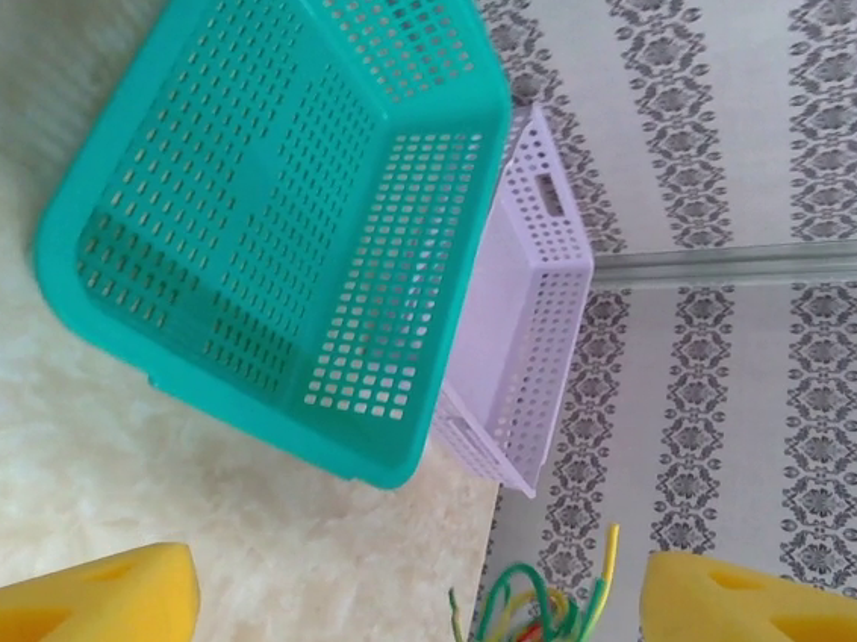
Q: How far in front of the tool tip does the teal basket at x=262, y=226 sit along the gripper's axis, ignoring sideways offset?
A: Still 33.7 centimeters.
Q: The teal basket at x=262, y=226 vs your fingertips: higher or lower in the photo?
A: The teal basket at x=262, y=226 is higher in the photo.
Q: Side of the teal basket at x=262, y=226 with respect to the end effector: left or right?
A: Hmm, left.
